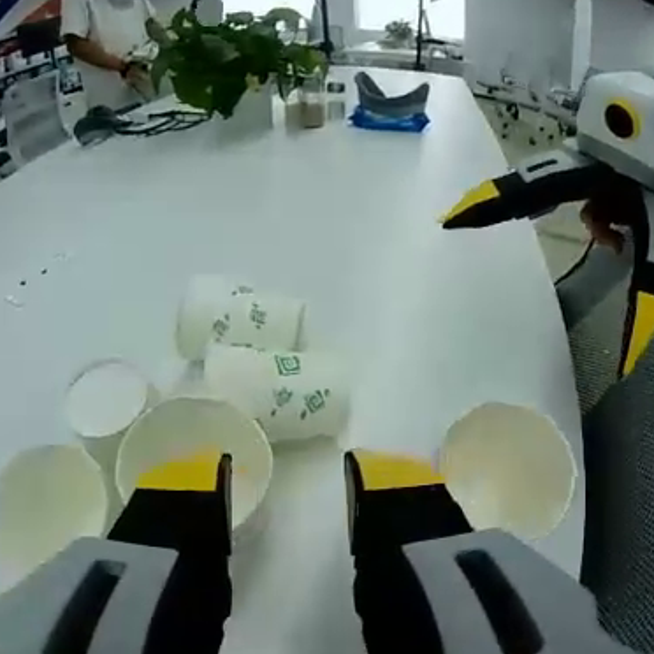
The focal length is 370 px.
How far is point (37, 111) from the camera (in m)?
1.746
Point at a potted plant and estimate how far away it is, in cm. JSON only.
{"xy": [227, 60], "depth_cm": 62.0}
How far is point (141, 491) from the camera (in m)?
0.081
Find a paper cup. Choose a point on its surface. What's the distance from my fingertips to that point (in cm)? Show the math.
Where the fingertips would meet: at (276, 421), depth: about 12.4 cm
Paper cup: at (294, 392), depth: about 20.2 cm
Forward = object depth - fingertip depth = 20.2 - 12.4 = 7.8 cm
Right of the fingertips: about 0.8 cm
Down from the fingertips: about 1.4 cm
Total distance = sqrt(forward^2 + right^2 + down^2) = sqrt(7.8^2 + 0.8^2 + 1.4^2) = 8.0 cm
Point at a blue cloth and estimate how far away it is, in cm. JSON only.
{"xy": [364, 120], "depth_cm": 76.2}
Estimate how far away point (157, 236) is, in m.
0.459
